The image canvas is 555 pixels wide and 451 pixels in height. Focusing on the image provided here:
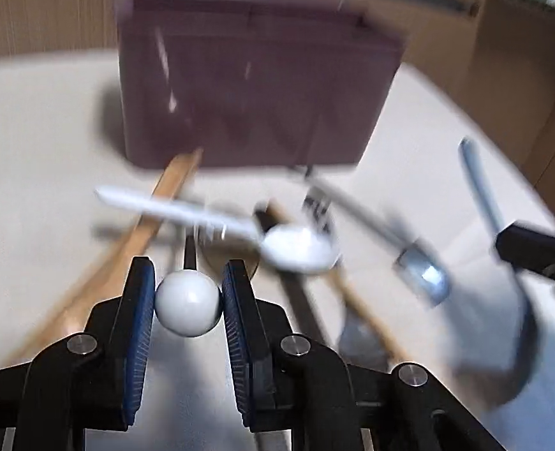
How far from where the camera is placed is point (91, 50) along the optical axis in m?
0.337

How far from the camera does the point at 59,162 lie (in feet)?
0.771

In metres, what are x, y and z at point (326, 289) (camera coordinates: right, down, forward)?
(0.028, 0.036, 0.220)

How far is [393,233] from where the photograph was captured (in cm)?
26.3

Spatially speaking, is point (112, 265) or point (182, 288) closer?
point (182, 288)

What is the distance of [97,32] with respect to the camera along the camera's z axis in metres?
0.326

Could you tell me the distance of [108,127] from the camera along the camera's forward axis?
0.271 m

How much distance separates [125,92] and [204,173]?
0.078 m

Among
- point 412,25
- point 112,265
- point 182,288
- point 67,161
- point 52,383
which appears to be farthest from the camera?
point 412,25

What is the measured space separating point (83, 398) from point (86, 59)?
1.219 ft

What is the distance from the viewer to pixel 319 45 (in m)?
0.209

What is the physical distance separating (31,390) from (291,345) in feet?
0.169

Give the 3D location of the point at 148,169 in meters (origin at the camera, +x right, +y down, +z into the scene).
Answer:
(-0.084, -0.036, 0.245)

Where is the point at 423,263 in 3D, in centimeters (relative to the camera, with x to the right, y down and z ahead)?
(9.8, 2.7, 24.9)

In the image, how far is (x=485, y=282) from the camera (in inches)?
9.92

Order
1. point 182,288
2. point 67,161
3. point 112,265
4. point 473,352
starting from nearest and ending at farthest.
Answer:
point 182,288
point 112,265
point 473,352
point 67,161

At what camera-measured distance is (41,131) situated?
251mm

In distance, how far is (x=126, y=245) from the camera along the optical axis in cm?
20.0

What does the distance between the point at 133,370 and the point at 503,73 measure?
0.722 meters

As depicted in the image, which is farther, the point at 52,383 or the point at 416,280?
the point at 416,280

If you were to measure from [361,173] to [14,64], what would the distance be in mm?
348

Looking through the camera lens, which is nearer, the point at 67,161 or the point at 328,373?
the point at 328,373

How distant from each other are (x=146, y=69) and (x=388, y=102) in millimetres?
286
